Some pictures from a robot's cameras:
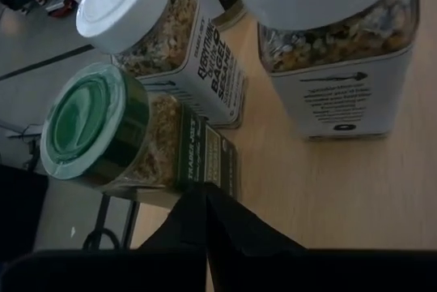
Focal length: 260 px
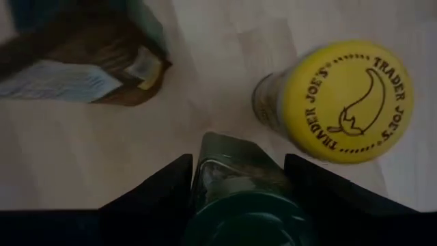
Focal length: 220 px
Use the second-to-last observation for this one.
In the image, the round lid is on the left.
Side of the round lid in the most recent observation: right.
